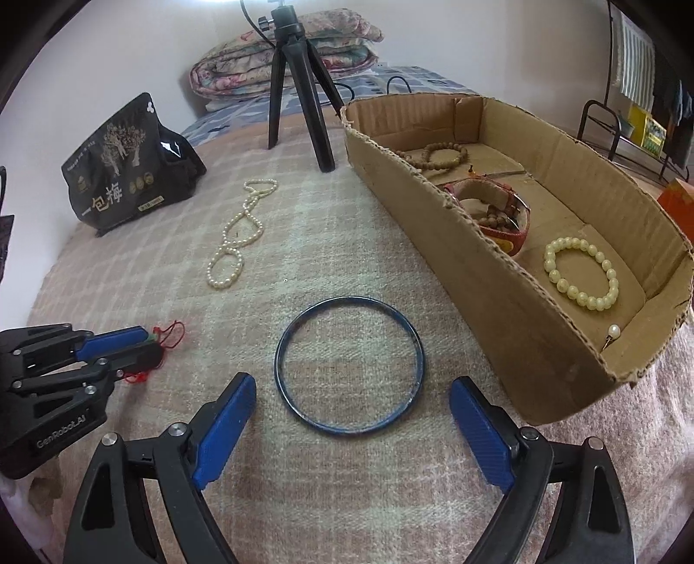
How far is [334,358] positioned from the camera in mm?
124

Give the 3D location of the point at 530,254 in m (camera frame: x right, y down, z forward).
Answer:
(0.113, -0.029, 0.136)

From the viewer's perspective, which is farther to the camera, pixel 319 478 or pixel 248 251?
pixel 248 251

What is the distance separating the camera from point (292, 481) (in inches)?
3.68

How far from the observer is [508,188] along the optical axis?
0.137 meters

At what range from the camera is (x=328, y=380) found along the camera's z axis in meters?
0.118

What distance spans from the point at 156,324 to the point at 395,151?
24.7cm

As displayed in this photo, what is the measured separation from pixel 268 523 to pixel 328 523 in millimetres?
27

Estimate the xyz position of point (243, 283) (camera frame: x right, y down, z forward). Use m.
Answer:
(-0.067, -0.012, 0.161)

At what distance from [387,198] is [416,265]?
0.048 m

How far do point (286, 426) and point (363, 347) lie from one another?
5.1 centimetres

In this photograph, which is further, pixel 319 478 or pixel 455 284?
pixel 455 284

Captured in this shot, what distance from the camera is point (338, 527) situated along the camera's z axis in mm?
80

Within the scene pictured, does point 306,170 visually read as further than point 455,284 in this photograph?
Yes

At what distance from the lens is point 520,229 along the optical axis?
0.447 ft

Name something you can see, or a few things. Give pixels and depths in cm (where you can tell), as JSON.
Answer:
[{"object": "wooden beads", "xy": [438, 156], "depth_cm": 21.4}, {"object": "blue bangle", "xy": [349, 362]}, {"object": "black bag", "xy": [126, 174]}, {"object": "pearl bracelet", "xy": [581, 271]}, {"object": "pearl necklace", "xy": [237, 237]}, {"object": "red watch", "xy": [499, 213], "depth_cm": 15.3}]

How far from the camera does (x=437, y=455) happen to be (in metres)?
0.093

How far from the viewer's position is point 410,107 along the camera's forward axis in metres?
0.200
